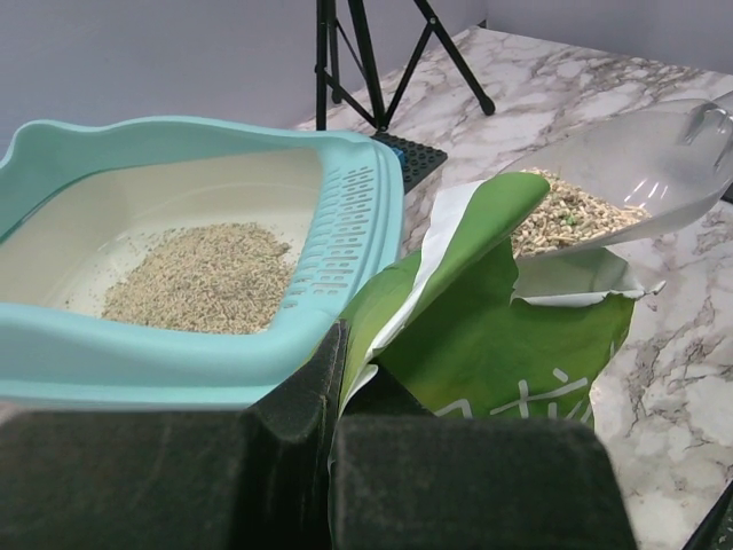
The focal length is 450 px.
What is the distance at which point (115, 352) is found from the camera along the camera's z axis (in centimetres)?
31.5

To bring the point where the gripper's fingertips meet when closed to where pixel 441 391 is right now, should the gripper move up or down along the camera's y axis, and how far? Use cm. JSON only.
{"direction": "down", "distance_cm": 2.1}

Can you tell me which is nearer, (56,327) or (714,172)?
(714,172)

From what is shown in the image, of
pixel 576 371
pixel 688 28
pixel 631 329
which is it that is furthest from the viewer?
pixel 688 28

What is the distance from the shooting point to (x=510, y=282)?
16.2 cm

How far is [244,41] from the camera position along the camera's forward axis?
65.1 cm

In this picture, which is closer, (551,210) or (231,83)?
(551,210)

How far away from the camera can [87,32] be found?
0.536 m

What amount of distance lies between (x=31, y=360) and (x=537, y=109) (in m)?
0.659

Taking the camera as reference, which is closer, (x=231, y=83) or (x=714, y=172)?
(x=714, y=172)

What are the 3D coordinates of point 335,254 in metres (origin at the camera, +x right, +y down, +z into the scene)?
(-0.028, -0.021, 0.369)

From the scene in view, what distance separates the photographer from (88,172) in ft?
1.881

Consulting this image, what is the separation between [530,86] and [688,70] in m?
0.211

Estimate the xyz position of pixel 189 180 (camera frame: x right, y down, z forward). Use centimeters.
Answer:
(-23.3, -13.0, 57.9)

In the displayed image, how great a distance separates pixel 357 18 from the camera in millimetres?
553

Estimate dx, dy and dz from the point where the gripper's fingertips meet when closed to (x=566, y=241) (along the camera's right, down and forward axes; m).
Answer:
(0.087, -0.035, 0.033)

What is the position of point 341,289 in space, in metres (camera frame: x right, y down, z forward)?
(-0.021, 0.007, 0.337)

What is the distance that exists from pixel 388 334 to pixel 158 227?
611 millimetres

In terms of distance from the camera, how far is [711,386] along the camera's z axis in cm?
33.9

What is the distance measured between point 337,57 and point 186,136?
29.8cm

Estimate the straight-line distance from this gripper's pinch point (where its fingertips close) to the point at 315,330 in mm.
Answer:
163

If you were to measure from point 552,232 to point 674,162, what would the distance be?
0.215 feet

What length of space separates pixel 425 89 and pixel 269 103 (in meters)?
0.258

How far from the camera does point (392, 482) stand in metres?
0.031

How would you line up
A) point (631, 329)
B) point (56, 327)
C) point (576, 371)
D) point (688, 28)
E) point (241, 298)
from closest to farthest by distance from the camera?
point (576, 371)
point (56, 327)
point (631, 329)
point (241, 298)
point (688, 28)

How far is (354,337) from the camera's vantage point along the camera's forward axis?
0.387 ft

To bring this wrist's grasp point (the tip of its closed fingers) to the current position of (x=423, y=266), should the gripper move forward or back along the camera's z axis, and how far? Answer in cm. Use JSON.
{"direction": "back", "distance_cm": 3.7}
